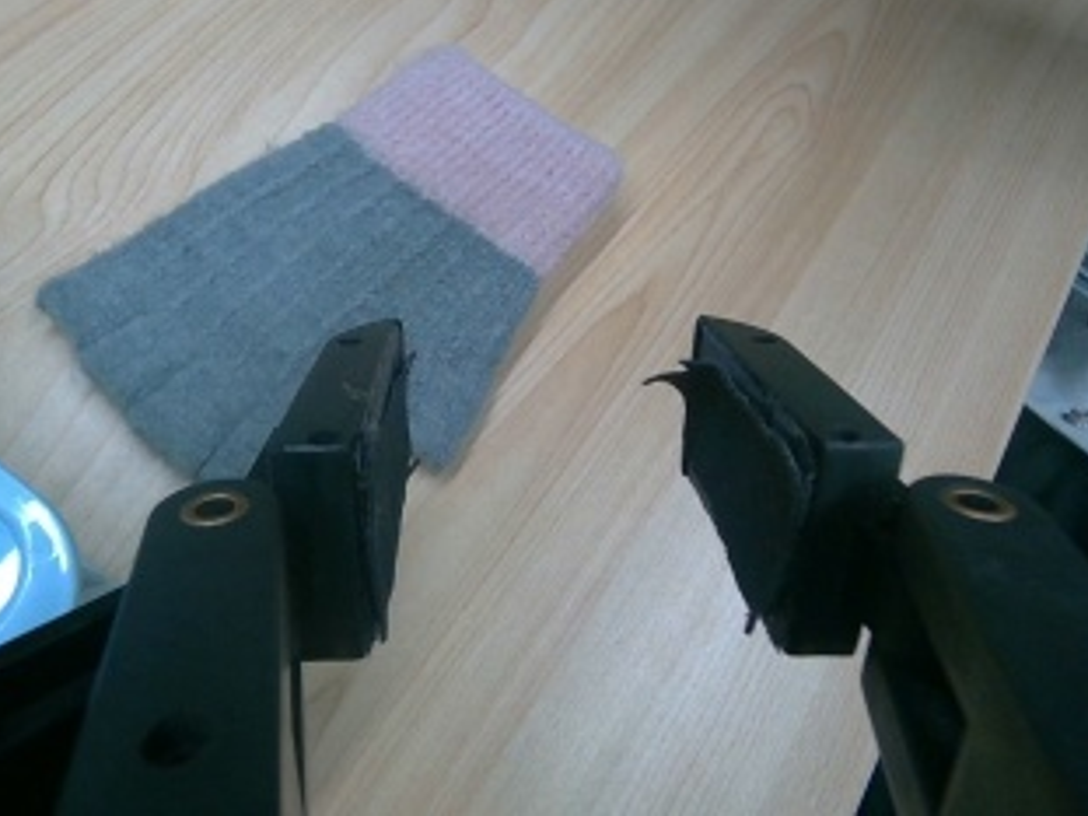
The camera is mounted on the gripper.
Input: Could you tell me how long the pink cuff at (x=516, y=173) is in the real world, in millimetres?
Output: about 83 mm
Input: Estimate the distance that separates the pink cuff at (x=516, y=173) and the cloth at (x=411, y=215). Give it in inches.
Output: about 1.6 in
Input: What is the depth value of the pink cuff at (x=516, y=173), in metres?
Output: about 0.253 m
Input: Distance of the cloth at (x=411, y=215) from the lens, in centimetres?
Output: about 24.0 cm
